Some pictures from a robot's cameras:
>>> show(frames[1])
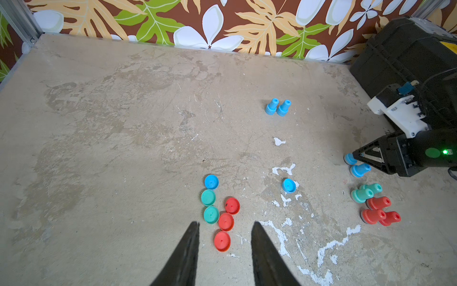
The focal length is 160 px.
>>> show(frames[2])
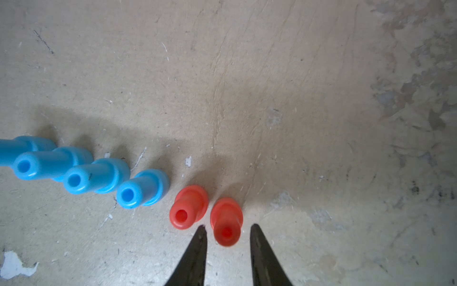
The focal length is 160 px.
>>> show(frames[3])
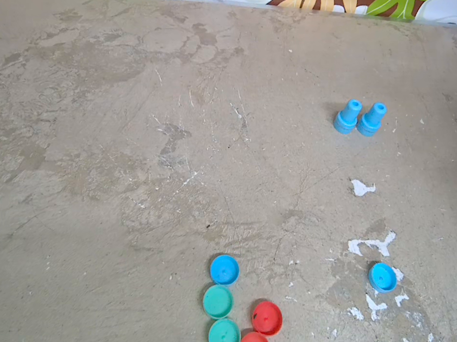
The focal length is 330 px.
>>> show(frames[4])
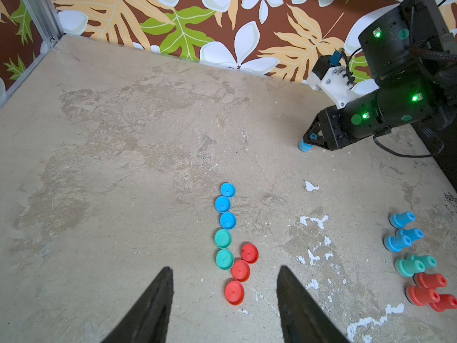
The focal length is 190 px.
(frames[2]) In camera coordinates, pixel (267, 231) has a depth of 13.9 centimeters.
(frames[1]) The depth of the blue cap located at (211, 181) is 29.8 centimeters.
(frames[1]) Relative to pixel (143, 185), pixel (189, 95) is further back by 12.4 centimeters.
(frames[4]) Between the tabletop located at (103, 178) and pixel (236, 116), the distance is 28.5 centimeters.
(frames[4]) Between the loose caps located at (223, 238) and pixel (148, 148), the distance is 19.7 centimeters.
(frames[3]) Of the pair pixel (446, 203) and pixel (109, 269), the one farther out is pixel (446, 203).
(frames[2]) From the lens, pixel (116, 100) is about 14.6 centimeters away.
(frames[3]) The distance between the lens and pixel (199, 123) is 38.8 centimeters.
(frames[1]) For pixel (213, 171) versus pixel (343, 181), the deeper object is pixel (343, 181).
